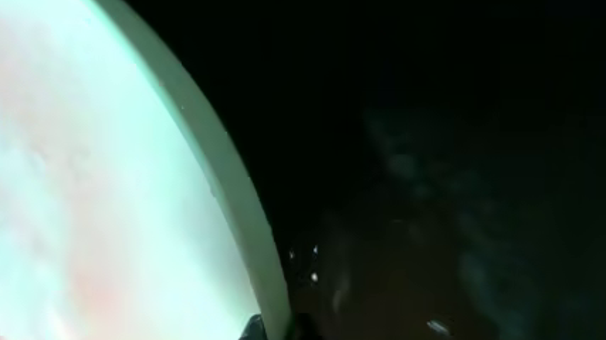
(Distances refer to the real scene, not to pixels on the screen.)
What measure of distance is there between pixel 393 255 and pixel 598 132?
67 millimetres

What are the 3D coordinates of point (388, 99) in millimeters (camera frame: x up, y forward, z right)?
(20, 137, 25)

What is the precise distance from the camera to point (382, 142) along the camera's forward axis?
14.0cm

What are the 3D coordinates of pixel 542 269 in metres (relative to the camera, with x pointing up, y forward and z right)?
(-0.031, 0.144, 0.073)

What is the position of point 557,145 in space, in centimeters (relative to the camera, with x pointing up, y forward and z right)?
(0.7, 13.6, 7.2)

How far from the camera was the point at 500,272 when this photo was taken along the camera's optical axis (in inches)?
5.74

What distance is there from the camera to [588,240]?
0.141 meters

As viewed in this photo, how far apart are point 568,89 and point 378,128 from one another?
5.2 centimetres

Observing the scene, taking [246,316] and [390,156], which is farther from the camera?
[390,156]

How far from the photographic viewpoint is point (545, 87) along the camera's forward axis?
132 mm

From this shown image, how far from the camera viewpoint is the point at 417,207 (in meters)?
0.144

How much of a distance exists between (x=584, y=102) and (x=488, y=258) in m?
0.052

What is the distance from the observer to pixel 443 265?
0.482ft

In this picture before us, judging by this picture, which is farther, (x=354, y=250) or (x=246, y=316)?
(x=354, y=250)

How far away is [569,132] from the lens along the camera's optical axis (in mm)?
134

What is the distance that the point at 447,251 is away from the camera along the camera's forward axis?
0.479 feet

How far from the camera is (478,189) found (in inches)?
5.54

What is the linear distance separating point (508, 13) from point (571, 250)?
72mm

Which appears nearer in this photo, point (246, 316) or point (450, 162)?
point (246, 316)

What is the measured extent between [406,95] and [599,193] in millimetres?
62
